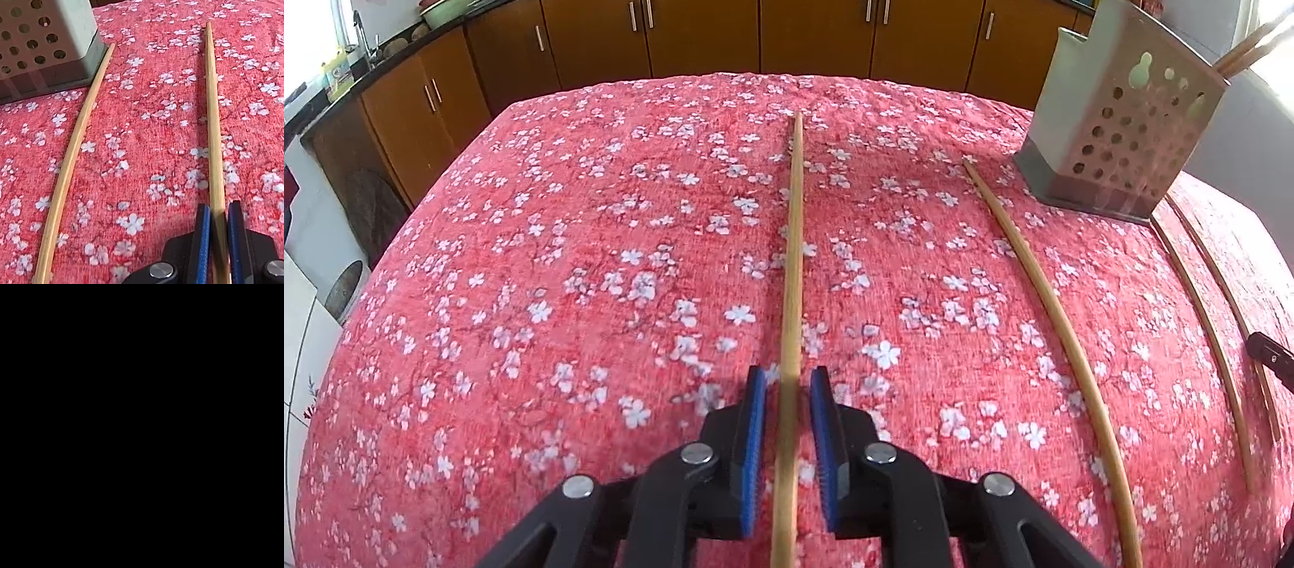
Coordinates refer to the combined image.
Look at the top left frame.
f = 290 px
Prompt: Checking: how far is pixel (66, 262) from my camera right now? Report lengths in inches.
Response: 5.2 in.

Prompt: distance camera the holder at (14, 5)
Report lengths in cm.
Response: 17.3 cm.

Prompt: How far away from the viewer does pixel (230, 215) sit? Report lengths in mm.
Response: 105 mm.

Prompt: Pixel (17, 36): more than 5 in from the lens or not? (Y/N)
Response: Y.

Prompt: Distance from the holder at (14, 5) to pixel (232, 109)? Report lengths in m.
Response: 0.161 m.

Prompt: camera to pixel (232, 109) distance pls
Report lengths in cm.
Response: 16.8 cm.

